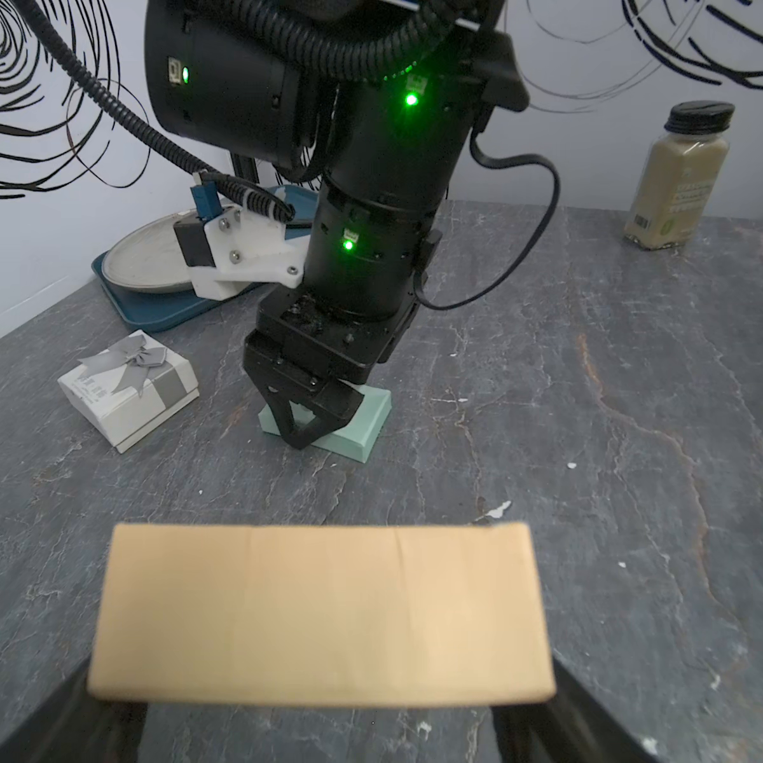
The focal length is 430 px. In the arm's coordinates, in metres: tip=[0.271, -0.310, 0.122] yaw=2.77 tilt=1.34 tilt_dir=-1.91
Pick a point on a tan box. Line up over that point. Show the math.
Tan box: at (320, 608)
Spot straight below the gripper: (322, 626)
Offset right in the image ~ 0.004 m
Offset up in the image ~ -0.007 m, ignoring height (the point only appears above the landing spot because of the viewpoint)
Image right, in the arm's axes = (cos(yaw), sin(yaw)) = (cos(2.77), sin(2.77)) = (-0.932, 0.363)
Image up, in the arm's axes = (-sin(yaw), cos(yaw)) = (-0.363, -0.932)
Move = offset right * image right + offset up * image up = 0.004 * (-0.932, 0.363) + (-0.007) * (-0.363, -0.932) = (-0.001, 0.008) m
New position = tip + move = (0.271, -0.310) + (-0.001, 0.008) = (0.270, -0.302) m
Distance to move = sqrt((-0.001)**2 + 0.008**2) = 0.008 m
Lined up already (within 0.02 m)? 0.008 < 0.02, so yes
